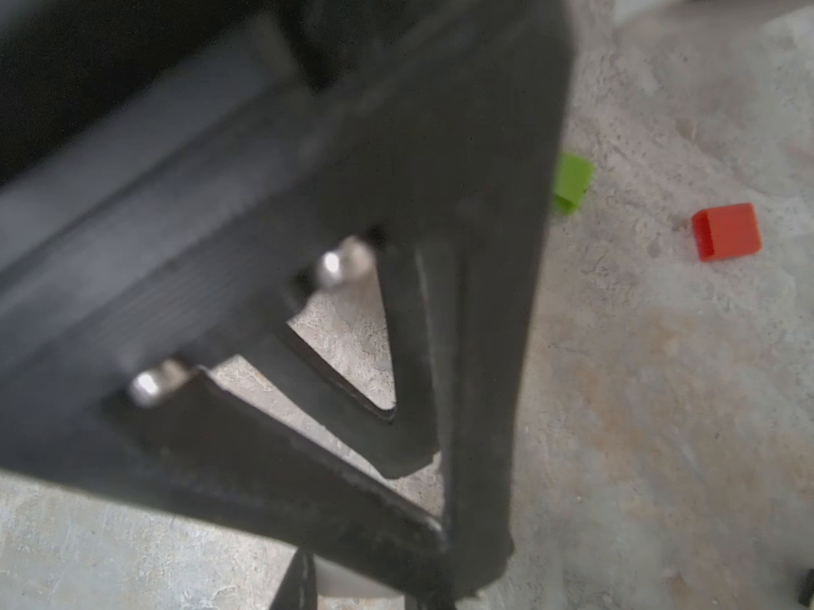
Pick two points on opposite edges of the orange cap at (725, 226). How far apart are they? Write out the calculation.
Real size: about 1.8 cm
Opposite edges: (722, 206), (731, 258)
Size in the image = sqrt((731 - 722)^2 + (258 - 206)^2) = 53 px
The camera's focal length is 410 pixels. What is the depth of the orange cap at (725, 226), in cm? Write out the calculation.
Depth = focal length * real size / size in the image = 410 * 1.8 / 53 = 13.9 cm
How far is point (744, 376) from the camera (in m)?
0.149
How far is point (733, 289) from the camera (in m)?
0.153
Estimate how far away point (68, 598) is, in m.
0.157
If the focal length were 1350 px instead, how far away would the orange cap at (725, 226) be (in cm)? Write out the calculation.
Depth = focal length * real size / size in the image = 1350 * 1.8 / 53 = 45.8 cm
